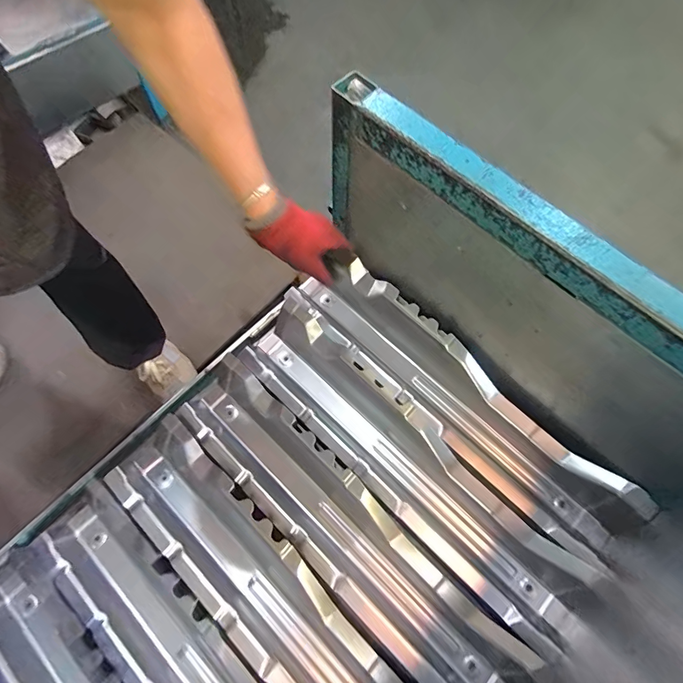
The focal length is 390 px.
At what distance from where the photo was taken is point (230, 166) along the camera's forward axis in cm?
40.5

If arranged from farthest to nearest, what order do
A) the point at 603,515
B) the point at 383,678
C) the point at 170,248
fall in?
1. the point at 170,248
2. the point at 603,515
3. the point at 383,678

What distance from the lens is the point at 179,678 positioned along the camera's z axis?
52.7 cm

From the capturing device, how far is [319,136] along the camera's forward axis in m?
2.409

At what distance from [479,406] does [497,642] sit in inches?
12.20

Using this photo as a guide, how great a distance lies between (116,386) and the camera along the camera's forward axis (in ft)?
3.071

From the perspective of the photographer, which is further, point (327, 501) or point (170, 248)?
point (170, 248)

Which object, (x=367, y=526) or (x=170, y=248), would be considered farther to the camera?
(x=170, y=248)

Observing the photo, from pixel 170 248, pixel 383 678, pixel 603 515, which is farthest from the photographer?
pixel 170 248

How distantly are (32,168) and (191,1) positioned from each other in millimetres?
274

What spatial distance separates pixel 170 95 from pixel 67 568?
2.059 ft

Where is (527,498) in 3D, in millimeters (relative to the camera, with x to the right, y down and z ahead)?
(271, 229, 570)

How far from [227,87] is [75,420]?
878 millimetres

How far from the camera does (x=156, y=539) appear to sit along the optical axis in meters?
0.542

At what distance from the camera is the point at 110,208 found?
3.580ft

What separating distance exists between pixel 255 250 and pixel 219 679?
0.955 m

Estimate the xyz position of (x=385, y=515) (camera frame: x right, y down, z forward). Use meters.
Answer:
(0.061, 0.243, 0.544)

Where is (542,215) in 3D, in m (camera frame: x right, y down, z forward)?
(0.193, -0.121, 0.375)

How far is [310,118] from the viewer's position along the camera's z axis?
2378mm

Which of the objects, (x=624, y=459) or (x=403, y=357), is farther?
(x=403, y=357)

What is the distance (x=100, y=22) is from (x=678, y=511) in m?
1.677

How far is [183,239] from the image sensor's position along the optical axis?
1.129 m

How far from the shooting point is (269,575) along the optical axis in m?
0.572
